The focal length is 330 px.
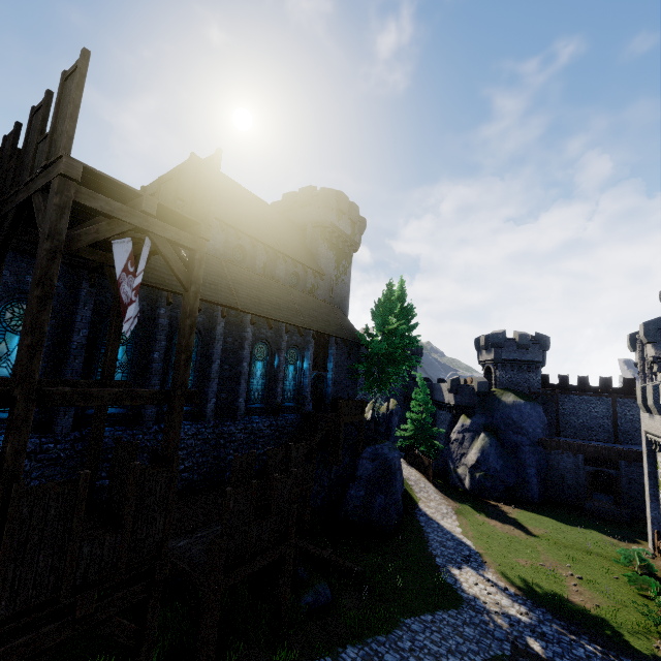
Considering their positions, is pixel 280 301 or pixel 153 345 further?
pixel 280 301

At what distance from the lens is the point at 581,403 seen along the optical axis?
38094 mm

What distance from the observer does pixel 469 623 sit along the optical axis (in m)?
14.8

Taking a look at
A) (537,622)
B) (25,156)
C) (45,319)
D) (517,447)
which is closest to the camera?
(45,319)

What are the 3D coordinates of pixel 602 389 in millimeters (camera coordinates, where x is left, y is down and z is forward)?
(-31342, 6839, 38062)

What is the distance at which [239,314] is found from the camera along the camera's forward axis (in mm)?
18672

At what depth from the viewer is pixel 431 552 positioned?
69.7ft

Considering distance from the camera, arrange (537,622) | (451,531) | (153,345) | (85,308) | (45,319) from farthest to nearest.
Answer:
1. (451,531)
2. (537,622)
3. (153,345)
4. (85,308)
5. (45,319)

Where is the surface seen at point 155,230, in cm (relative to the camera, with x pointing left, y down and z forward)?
(403, -229, 760)

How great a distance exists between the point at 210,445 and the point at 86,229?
1241cm

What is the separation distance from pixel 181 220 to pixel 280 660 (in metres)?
12.7

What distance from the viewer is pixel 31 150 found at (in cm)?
750

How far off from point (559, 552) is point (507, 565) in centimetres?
519

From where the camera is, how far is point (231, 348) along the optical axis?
18.2 m

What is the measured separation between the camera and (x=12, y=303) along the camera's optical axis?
1082 cm

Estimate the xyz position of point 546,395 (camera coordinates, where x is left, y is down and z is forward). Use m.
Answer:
(-24.33, 7.26, 37.16)

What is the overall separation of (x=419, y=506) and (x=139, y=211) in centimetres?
2982

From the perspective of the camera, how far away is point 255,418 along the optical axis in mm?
19203

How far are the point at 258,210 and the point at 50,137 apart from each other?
21.1 m

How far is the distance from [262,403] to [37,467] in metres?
10.9

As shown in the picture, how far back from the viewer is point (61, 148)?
6.09 m

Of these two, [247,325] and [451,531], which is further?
[451,531]

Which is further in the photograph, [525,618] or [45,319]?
[525,618]
